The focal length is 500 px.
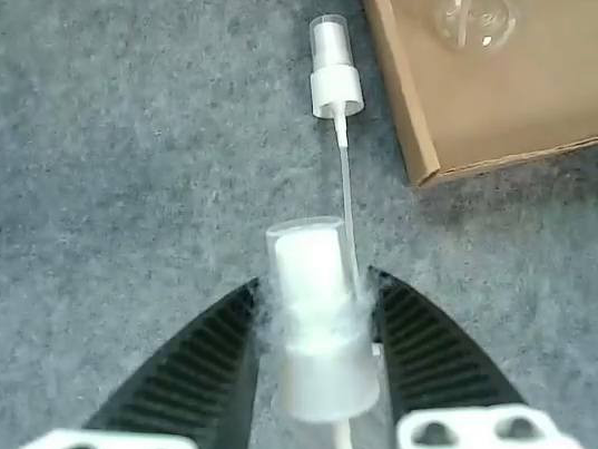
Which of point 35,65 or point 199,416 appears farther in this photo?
point 35,65

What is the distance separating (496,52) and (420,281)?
10.8 cm

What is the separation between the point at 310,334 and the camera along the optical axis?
11.8 centimetres

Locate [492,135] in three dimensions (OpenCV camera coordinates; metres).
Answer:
(0.086, -0.040, 0.221)

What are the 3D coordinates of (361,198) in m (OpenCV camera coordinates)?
(0.028, -0.012, 0.226)

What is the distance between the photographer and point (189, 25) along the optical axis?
0.236 m

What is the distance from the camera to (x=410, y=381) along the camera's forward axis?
0.093 m

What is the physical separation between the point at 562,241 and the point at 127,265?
195mm

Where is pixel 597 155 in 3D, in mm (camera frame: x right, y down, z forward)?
(132, -31, 220)

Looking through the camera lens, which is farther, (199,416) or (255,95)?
(255,95)

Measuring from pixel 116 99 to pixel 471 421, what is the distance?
21.3 centimetres

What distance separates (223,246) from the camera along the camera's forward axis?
0.752 ft

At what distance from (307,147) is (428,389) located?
0.154m

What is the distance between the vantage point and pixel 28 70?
24.1cm

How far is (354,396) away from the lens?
118 mm

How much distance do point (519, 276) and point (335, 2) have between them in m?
0.149

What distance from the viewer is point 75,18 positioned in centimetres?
24.1

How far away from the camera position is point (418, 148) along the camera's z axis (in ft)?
0.615

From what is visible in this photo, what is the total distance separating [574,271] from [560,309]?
0.018m

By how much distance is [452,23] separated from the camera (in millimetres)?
224

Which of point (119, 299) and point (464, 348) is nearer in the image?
point (464, 348)
